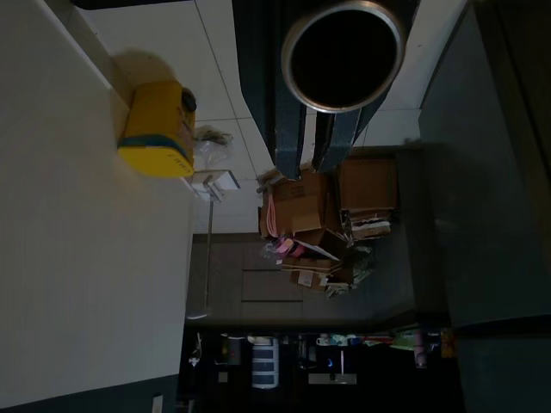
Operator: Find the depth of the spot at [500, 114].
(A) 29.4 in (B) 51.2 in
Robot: (A) 29.4 in
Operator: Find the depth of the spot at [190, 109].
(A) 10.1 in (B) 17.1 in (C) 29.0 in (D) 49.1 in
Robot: (D) 49.1 in
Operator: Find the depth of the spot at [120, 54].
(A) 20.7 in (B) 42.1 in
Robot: (B) 42.1 in
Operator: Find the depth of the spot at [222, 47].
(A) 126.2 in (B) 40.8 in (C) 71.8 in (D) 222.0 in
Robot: (B) 40.8 in
